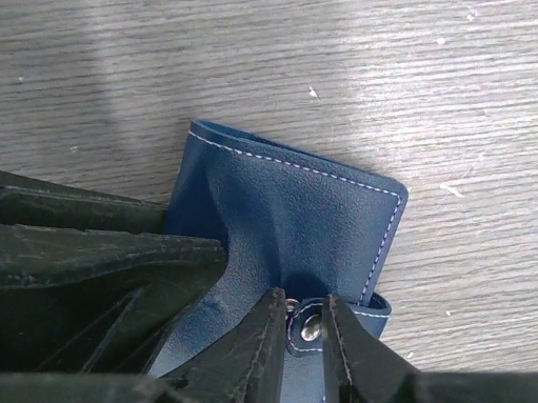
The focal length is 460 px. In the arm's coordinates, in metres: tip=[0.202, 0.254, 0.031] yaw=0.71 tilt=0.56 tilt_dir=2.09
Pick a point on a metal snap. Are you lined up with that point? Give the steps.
Metal snap: pixel (311, 331)
Going straight down, the gripper lands at: (302, 302)
Error right in the image ≈ 0.003 m
Error up in the image ≈ -0.012 m
Image right, in the arm's axes = (cos(yaw), sin(yaw)) = (cos(0.71), sin(0.71)) = (0.758, 0.652)
Image up, in the arm's axes = (-sin(yaw), cos(yaw)) = (-0.652, 0.758)
Move = error right * image right + error up * image up = 0.003 * (0.758, 0.652) + (-0.012) * (-0.652, 0.758) = (0.010, -0.007) m
New position = tip + move = (0.202, 0.254) + (0.010, -0.007) = (0.212, 0.247) m
Length of the move = sqrt(0.010^2 + (-0.007)^2) = 0.012 m
Lined up (within 0.02 m)? 0.012 < 0.02, so yes
